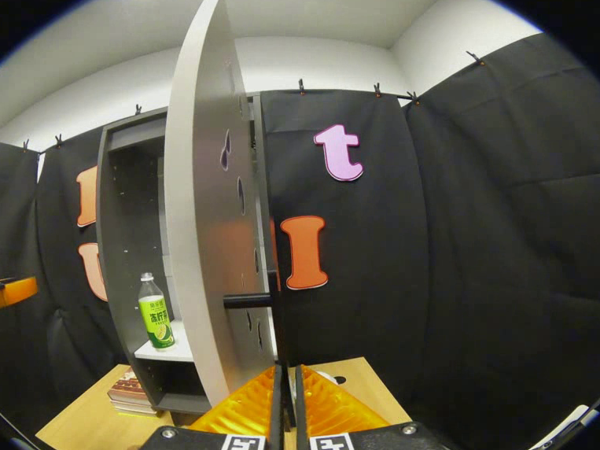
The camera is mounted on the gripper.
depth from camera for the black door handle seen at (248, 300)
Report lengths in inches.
5.3 inches
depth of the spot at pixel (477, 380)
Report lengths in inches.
24.1 inches
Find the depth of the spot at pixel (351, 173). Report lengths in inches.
39.8 inches
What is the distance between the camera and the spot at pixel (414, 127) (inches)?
43.3 inches
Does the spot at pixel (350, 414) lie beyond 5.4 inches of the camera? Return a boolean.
false
